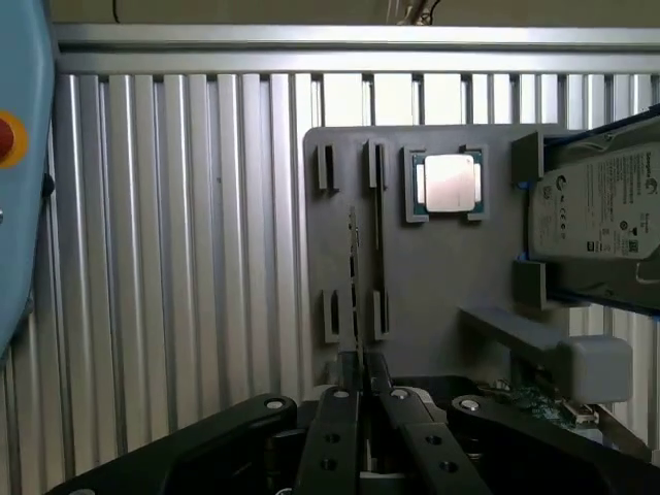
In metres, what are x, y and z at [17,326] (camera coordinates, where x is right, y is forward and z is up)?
(-0.216, 0.278, -0.051)

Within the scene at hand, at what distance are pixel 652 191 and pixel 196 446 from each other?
238 mm

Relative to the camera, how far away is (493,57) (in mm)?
322

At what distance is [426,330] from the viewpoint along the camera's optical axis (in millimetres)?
317

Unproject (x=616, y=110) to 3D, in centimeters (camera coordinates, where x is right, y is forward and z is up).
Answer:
(23.7, 33.2, 11.7)

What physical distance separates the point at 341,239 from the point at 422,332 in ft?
0.315

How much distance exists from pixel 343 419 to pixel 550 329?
0.578 ft

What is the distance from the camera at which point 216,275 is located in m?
0.315

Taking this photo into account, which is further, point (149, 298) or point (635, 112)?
point (635, 112)

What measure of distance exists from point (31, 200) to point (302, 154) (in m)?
0.186

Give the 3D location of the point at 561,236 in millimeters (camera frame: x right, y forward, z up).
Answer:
(158, 273, 11)

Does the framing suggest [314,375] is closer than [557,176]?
No

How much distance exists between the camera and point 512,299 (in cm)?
32.1

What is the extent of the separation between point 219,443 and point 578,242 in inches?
10.05

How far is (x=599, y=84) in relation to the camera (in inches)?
12.97

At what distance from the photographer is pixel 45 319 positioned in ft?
1.001

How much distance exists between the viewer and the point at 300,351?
1.057ft

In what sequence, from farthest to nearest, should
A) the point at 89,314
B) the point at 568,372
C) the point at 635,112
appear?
1. the point at 635,112
2. the point at 89,314
3. the point at 568,372

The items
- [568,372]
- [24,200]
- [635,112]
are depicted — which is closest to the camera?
[568,372]

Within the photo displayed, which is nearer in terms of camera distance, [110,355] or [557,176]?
[557,176]

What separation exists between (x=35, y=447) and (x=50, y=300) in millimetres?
113

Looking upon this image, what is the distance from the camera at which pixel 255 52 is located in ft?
1.016

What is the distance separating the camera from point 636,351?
1.125ft
